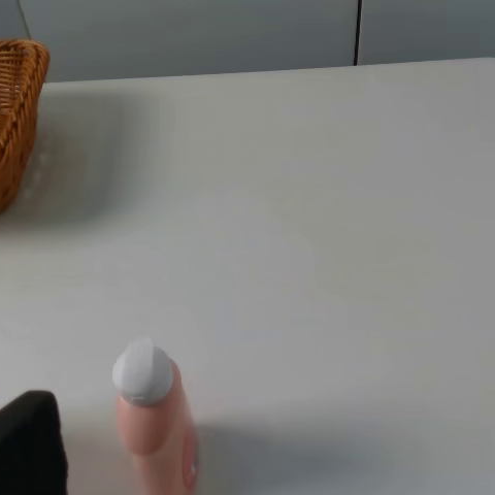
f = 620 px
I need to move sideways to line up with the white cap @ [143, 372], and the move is 7.0 cm to the left.
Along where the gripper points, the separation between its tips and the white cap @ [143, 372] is 15.8 cm.
